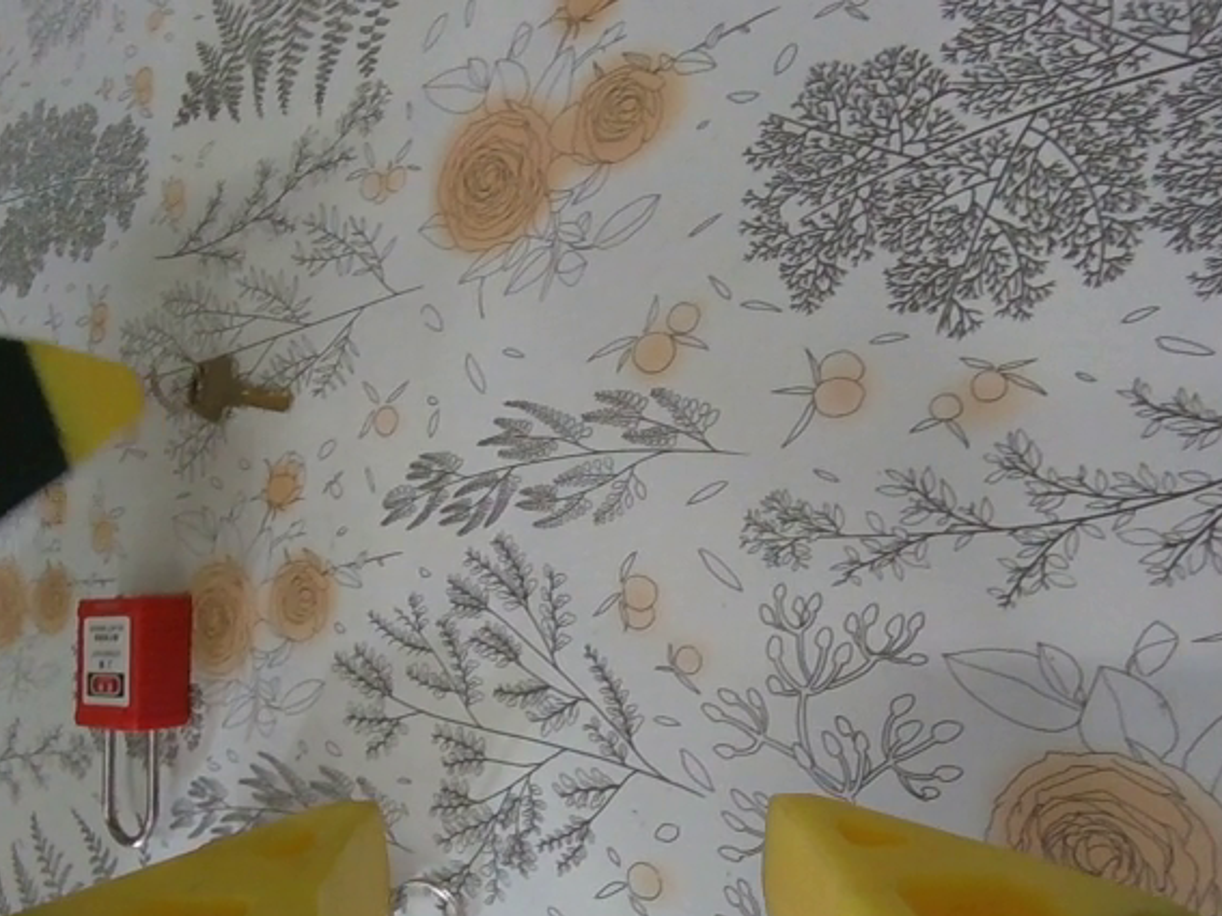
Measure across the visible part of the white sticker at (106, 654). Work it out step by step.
Real span ≈ 3.0 cm
Endpoints: (106, 617), (106, 705)
Span in pixels = 705 − 617 = 88 px
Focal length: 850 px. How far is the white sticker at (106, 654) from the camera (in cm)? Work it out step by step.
Depth = focal length × real span ÷ span in pixels = 850 × 3.0 ÷ 88 = 29.0 cm
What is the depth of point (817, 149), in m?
0.194
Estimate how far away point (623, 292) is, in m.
0.218
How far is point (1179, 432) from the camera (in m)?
0.155
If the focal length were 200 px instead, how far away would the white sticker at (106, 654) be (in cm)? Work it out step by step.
Depth = focal length × real span ÷ span in pixels = 200 × 3.0 ÷ 88 = 6.8 cm
